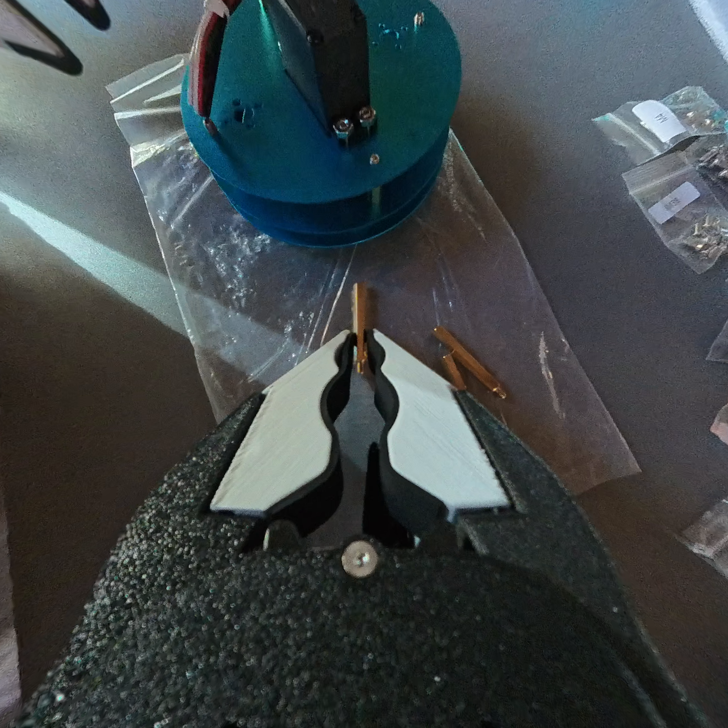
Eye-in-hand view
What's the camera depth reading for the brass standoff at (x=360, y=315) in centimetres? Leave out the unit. 15.2
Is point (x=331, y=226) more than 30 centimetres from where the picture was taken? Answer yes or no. No
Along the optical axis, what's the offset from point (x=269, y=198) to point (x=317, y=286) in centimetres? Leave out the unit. 4.2
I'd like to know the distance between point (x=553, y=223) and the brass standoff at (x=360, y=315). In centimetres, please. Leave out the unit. 11.4
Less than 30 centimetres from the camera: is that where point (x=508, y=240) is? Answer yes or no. Yes
